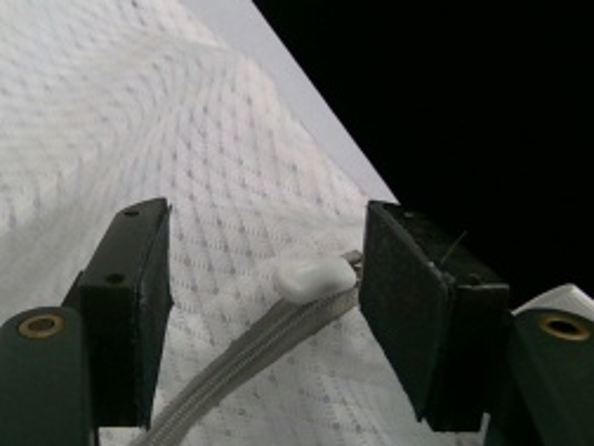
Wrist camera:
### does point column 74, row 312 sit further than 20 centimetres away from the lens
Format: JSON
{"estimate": false}

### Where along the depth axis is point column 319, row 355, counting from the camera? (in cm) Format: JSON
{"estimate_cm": 12.4}

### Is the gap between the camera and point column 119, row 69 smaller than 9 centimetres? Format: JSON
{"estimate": false}

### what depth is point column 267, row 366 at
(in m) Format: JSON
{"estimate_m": 0.117}

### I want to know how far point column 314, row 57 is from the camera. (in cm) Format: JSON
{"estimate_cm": 28.3}

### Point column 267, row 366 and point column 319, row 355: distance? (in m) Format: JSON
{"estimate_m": 0.014}

